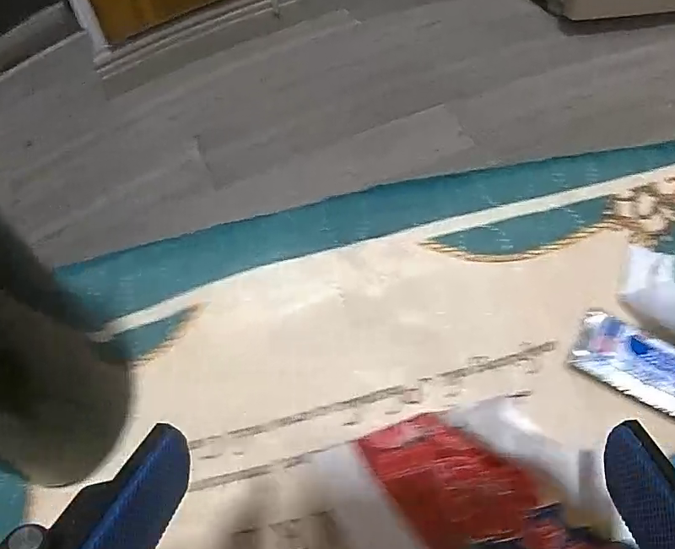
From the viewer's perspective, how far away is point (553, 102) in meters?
0.596

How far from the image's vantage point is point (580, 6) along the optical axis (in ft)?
2.059

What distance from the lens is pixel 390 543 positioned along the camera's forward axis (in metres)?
0.140

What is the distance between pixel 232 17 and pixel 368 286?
26.39 inches

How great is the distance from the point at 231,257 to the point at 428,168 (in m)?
0.377

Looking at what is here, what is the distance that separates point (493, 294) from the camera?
0.205 metres

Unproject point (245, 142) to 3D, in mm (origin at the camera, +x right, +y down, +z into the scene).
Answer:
(-116, -163, 625)

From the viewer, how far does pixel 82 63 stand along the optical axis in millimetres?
831

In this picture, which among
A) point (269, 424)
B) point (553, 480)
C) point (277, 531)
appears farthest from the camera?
point (269, 424)

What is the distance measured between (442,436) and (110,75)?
76.3 cm

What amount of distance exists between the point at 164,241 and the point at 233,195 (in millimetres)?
348

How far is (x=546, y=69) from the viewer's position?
63.4 cm

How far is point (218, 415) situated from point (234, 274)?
0.203ft

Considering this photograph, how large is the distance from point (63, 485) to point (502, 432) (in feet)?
0.578

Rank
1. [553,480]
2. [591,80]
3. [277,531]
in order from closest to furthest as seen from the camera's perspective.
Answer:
[553,480], [277,531], [591,80]

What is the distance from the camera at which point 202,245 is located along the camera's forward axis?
0.234m

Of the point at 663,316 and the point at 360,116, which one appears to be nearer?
the point at 663,316

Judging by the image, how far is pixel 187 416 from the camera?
19.6cm

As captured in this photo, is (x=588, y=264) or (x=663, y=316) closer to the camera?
(x=663, y=316)

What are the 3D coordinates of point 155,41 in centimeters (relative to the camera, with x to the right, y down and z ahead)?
(-28.2, -34.9, 69.8)

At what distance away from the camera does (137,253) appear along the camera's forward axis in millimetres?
238

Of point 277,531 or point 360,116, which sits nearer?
point 277,531

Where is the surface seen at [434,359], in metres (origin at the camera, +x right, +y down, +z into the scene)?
(0.037, 0.032, 0.194)
